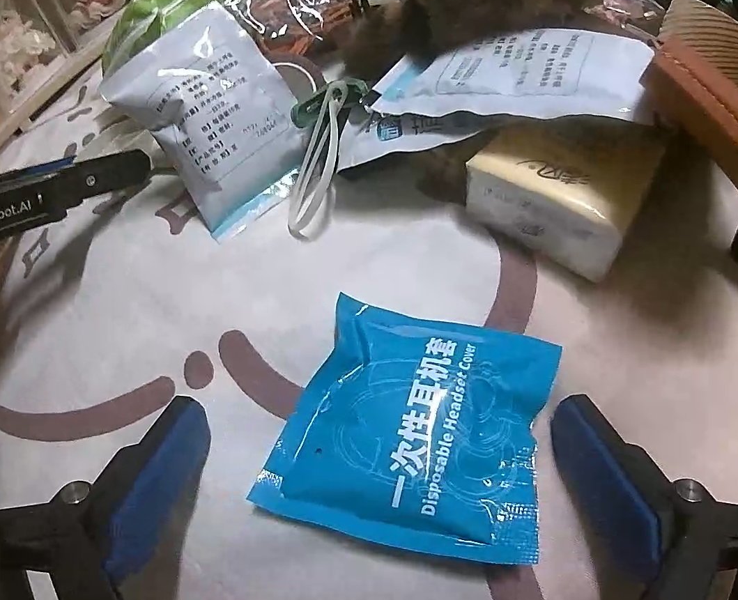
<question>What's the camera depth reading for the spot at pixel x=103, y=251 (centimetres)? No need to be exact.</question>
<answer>17 cm.</answer>
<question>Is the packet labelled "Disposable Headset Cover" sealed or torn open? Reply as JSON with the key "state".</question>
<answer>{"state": "sealed"}</answer>
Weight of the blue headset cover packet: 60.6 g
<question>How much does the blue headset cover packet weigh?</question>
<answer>The blue headset cover packet weighs 60.6 g.</answer>
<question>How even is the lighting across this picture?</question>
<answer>The lighting is uneven, with brighter areas on the tablecloth and dim, shadowy areas toward the edges.</answer>
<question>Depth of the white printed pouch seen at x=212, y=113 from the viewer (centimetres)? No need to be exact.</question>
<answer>15 cm, roughly.</answer>
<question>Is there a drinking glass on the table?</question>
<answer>No, there isn't.</answer>
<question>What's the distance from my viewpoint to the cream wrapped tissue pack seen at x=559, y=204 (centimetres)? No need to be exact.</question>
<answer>Around 11 cm.</answer>
